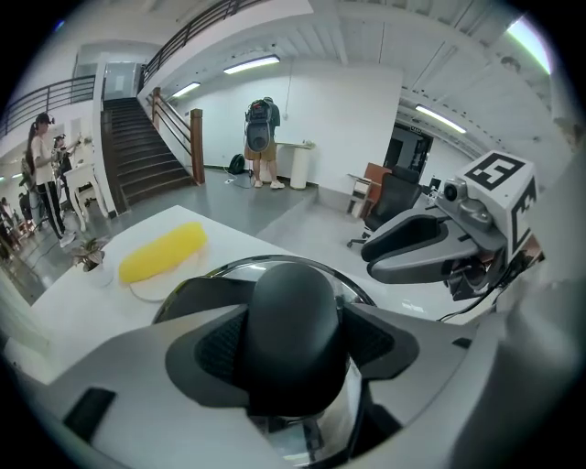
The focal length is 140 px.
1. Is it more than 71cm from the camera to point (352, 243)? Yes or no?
yes
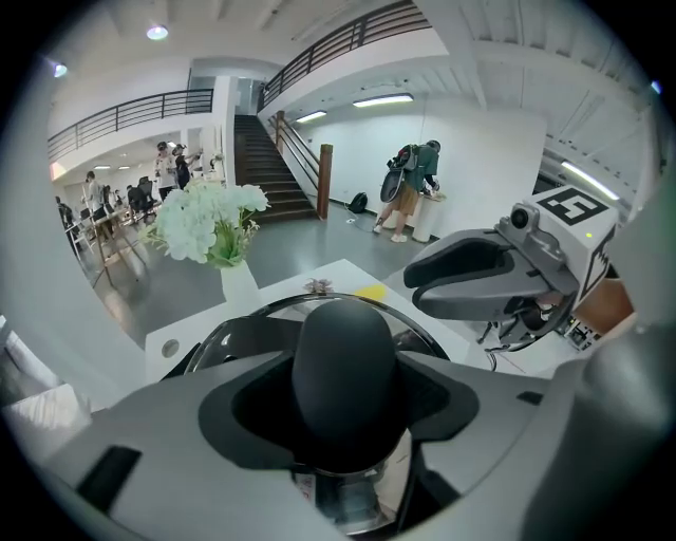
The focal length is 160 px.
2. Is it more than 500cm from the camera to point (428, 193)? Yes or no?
no
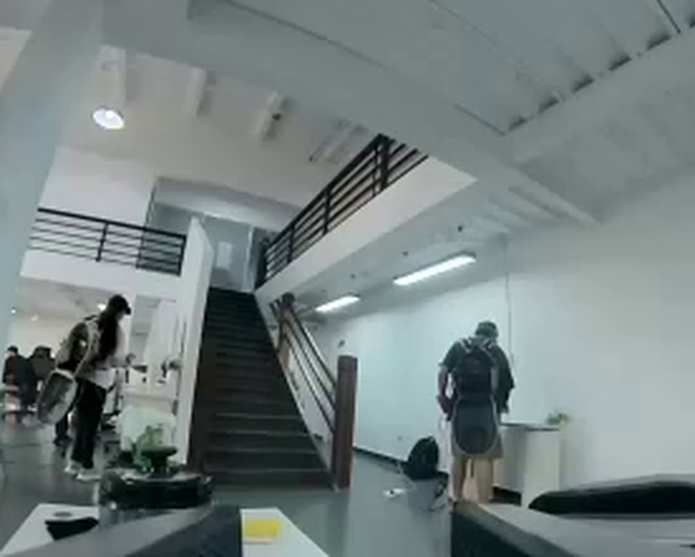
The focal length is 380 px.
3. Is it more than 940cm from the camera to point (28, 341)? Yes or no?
no
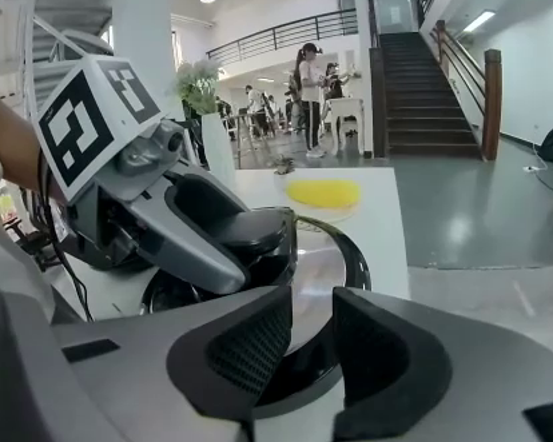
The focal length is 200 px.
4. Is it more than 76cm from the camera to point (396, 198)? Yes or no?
no
